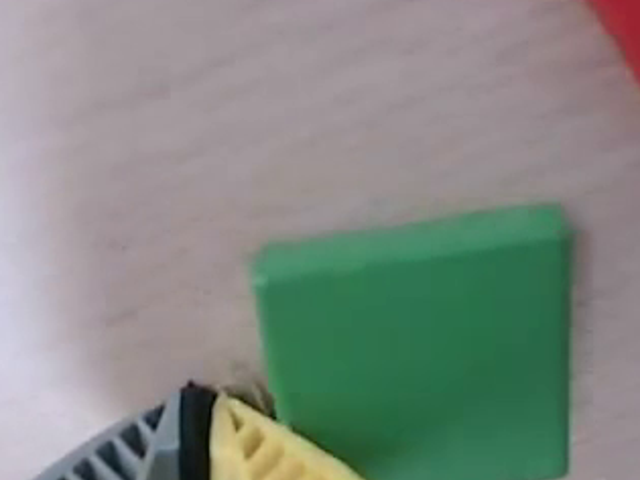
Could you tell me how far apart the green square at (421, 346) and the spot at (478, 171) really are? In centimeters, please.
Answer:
It's about 2.4 cm.
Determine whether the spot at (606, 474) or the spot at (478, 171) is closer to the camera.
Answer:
The spot at (478, 171) is closer.
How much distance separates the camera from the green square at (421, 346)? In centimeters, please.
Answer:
Around 11.9 cm.
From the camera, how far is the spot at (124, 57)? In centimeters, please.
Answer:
Its depth is about 10.0 cm.
